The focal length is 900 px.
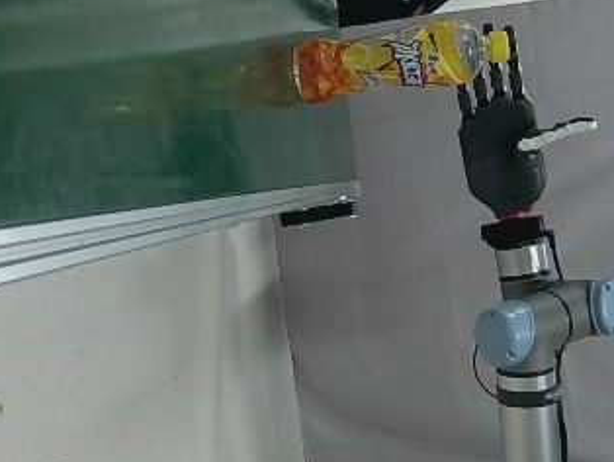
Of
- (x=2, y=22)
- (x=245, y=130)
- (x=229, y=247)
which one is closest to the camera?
(x=2, y=22)

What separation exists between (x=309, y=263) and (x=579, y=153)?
51.3 cm

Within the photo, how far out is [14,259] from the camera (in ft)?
1.053

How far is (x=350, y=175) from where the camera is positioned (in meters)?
1.242

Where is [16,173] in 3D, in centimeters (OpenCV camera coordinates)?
(-10.1, -2.0, 32.9)

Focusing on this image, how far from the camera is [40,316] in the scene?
2.509ft

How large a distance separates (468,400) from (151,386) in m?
0.776

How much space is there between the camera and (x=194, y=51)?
56.5 centimetres

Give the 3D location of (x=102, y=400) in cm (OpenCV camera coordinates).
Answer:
(-18.8, 15.7, 86.2)

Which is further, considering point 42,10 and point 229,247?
point 229,247

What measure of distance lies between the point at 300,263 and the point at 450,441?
0.420m

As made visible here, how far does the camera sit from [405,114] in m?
1.564

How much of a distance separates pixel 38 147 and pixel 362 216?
1264 millimetres

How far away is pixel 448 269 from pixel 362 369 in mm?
241

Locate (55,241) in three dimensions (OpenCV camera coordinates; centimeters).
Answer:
(-9.4, 0.4, 35.3)

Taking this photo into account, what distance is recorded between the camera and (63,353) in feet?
2.610

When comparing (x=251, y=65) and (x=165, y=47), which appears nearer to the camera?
(x=165, y=47)

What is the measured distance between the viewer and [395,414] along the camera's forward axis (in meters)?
1.626

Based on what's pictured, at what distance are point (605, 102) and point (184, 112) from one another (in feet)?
3.745

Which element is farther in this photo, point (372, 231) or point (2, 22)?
point (372, 231)

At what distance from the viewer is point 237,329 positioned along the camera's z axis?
133.3 cm

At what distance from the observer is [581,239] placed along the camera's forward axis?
60.39 inches

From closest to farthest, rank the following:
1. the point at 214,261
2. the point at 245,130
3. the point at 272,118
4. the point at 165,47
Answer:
1. the point at 165,47
2. the point at 245,130
3. the point at 272,118
4. the point at 214,261
